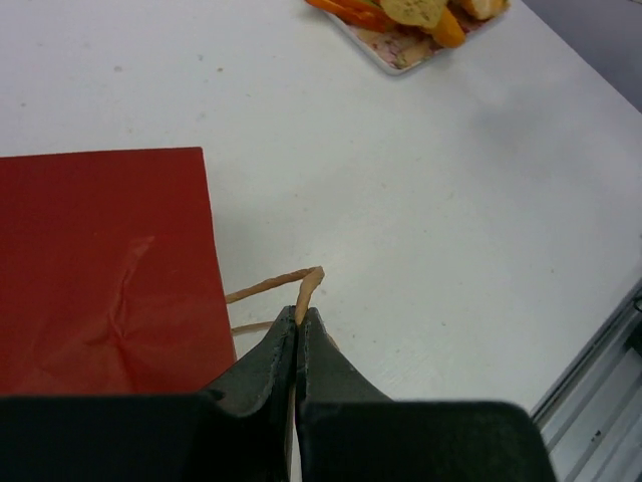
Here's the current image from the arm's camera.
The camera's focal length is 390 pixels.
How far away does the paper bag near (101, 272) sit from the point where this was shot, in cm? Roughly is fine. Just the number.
21
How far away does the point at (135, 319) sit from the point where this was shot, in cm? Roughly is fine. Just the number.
20
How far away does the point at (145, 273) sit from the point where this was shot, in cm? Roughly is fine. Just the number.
21
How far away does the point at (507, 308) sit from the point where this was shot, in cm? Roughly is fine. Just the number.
41
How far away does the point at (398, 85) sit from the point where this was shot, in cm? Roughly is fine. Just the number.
50
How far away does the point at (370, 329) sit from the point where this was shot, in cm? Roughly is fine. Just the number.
37
